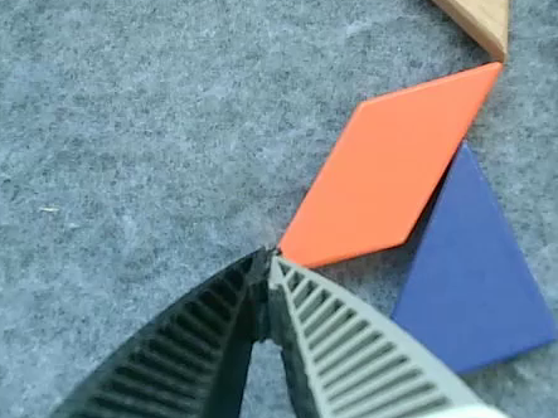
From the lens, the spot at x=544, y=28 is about 5 inches away.
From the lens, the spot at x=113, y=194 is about 6 inches away.
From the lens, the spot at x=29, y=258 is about 6 inches away.
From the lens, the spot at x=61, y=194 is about 6 inches away.
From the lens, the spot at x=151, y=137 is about 6 inches away.
